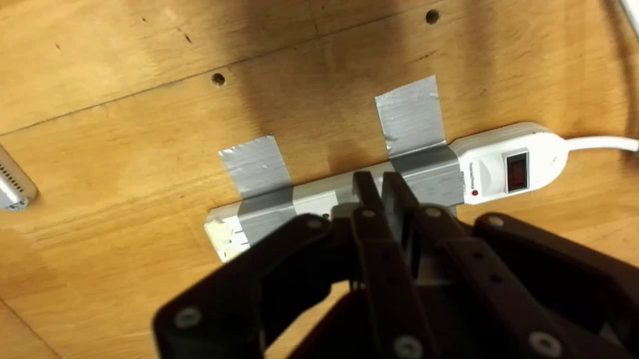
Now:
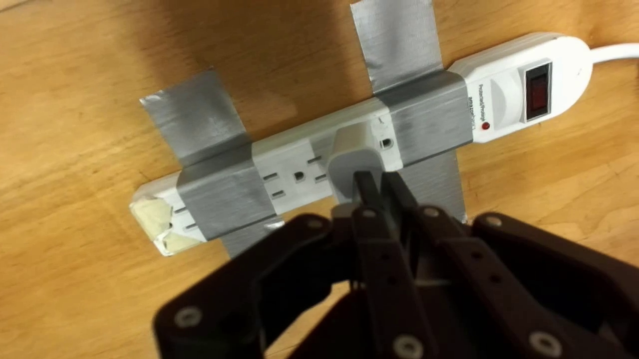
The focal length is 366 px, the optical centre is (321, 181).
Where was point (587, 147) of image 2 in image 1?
[574, 212]
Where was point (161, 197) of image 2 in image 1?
[226, 222]
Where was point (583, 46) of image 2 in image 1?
[559, 139]
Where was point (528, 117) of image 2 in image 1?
[509, 190]
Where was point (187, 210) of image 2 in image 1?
[243, 232]
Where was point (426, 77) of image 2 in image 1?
[431, 149]
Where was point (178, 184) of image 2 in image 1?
[239, 214]
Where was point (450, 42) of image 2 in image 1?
[453, 125]
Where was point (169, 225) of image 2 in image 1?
[229, 241]
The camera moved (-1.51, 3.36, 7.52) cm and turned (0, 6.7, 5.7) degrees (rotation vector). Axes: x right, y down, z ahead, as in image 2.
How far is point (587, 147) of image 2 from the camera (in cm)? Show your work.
Same point in image 1: (574, 212)
Lens distortion: small
Without the rotation = (574, 212) rotated by (0, -6.7, -5.7) degrees = (517, 188)
Parallax in x = 517 - 587 = -70 px
Pixels from centre = 517 - 321 = 196 px
Depth = (focal length * move right - pixels from centre * move ahead) / parallax = (366 * (-1.51) - 196 * 7.52) / (-70) = (-552.66 - 1473.92) / (-70) = -2026.58 / (-70) = 29.0 cm
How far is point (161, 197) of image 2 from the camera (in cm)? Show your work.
Same point in image 1: (226, 222)
Lens distortion: small
Without the rotation = (226, 222) rotated by (0, -6.7, -5.7) degrees = (184, 235)
Parallax in y = 235 - 197 = 38 px
Pixels from centre = 235 - 181 = 54 px
Depth = (focal length * move down - pixels from centre * move ahead) / parallax = (366 * 3.36 - 54 * 7.52) / 38 = (1229.76 - 406.08) / 38 = 823.68 / 38 = 21.7 cm
